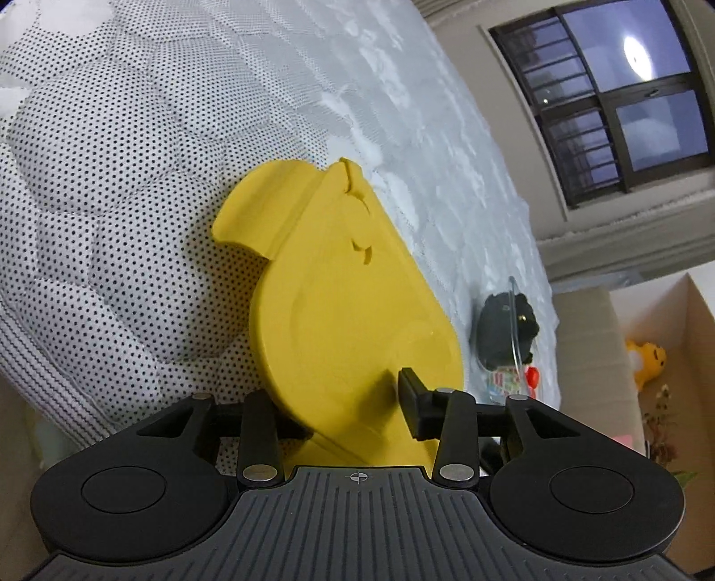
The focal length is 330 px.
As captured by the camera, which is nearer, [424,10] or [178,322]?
[178,322]

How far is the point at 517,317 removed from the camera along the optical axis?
330mm

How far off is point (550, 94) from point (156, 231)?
2.419 metres

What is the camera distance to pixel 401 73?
1.275 feet

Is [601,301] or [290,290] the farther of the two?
[601,301]

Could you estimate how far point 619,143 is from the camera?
1594 mm

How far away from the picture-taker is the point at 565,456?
0.058 meters

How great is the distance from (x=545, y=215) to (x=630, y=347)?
3.623 feet

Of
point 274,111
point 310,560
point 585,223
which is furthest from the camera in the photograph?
point 585,223

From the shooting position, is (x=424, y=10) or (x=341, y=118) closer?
(x=341, y=118)

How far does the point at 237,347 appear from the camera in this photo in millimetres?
123

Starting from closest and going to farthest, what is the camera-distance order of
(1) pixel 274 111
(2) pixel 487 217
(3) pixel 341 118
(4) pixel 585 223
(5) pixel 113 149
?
1. (5) pixel 113 149
2. (1) pixel 274 111
3. (3) pixel 341 118
4. (2) pixel 487 217
5. (4) pixel 585 223

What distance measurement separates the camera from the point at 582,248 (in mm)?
1950

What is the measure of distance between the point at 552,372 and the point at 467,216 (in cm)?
76.1

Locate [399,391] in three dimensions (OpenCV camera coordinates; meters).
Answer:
(0.017, 0.039, 0.132)

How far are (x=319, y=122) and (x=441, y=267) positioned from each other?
0.562 feet

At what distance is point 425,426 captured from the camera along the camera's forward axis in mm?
101

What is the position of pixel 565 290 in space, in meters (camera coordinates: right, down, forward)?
(1.443, -0.029, 2.000)

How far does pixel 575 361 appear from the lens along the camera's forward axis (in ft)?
3.786

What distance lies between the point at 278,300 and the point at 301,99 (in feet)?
0.510

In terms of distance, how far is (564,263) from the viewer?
208.1cm

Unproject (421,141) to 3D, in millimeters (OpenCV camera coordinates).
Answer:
(75, -178, 358)

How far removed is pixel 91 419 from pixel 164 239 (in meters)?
0.067
